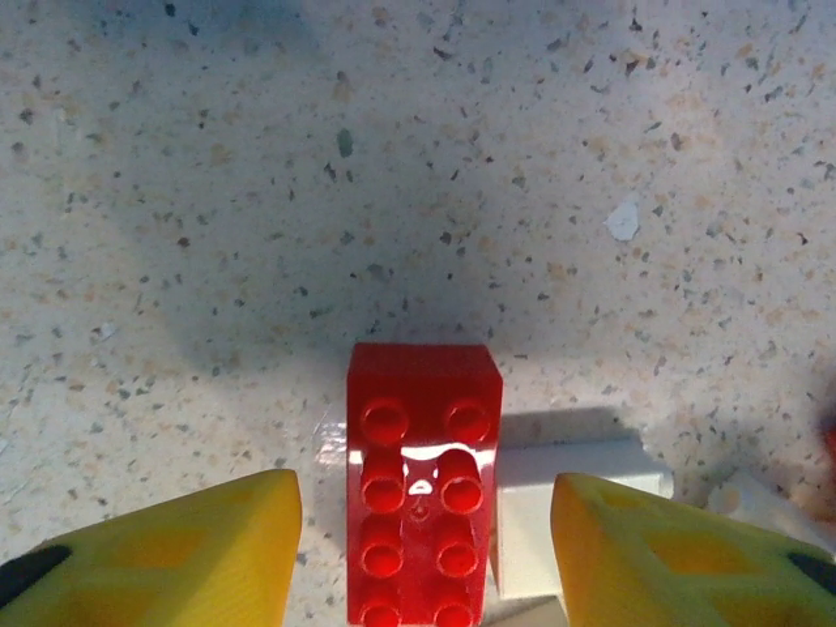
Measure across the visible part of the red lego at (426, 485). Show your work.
Physical span: about 3.1 cm
Edge pixels: (346, 485), (494, 486)
Apparent span = sqrt((494 - 346)^2 + (486 - 485)^2) = 148 px
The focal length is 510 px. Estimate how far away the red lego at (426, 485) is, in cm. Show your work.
Depth = focal length * physical span / apparent span = 510 * 3.1 / 148 = 10.7 cm
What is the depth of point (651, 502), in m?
0.076
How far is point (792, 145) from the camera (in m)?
0.110
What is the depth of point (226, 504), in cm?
7.5
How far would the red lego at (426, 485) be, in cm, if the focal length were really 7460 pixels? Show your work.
Depth = focal length * physical span / apparent span = 7460 * 3.1 / 148 = 156.3 cm
